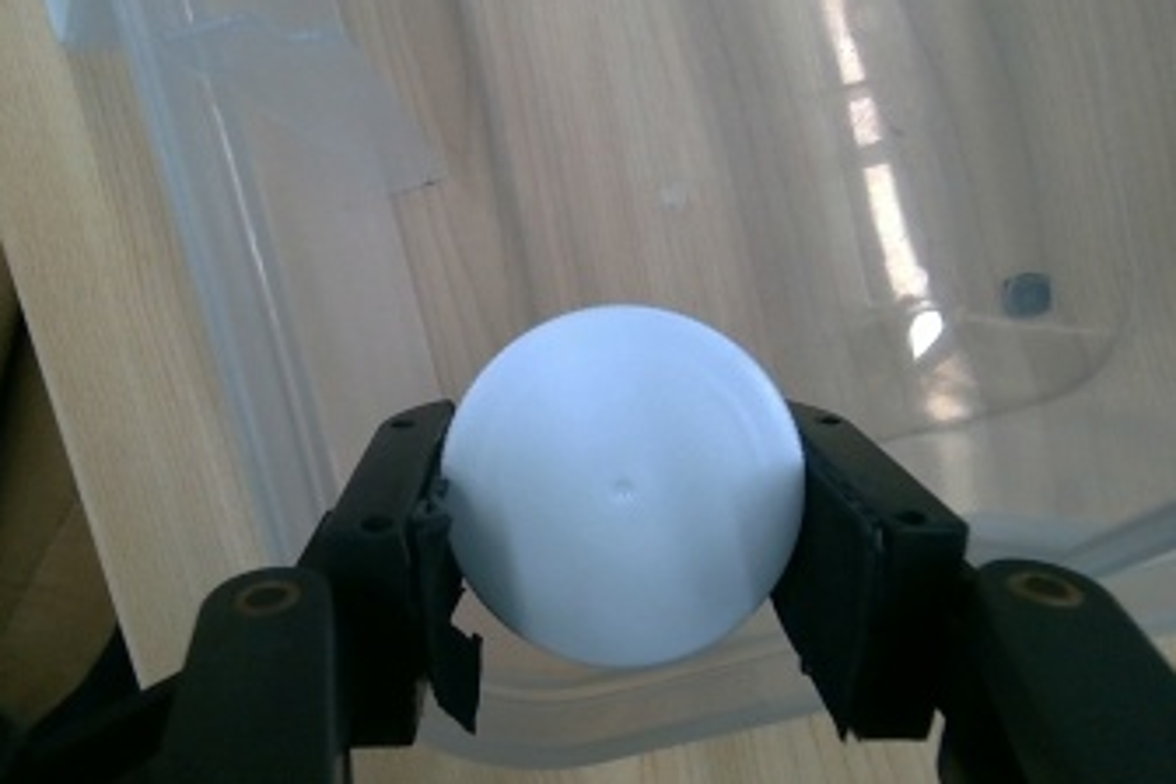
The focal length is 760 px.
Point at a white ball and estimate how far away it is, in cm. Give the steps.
Position in the image: (624, 449)
Edges: (449, 486), (803, 486)
Span in pixels = 803 - 449 = 354 px
Actual span ≈ 3.4 cm
Distance from the camera = focal length * actual span / span in pixels = 760 * 3.4 / 354 = 7.3 cm
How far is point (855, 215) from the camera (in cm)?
18.6
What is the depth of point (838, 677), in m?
0.07
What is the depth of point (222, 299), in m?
0.19
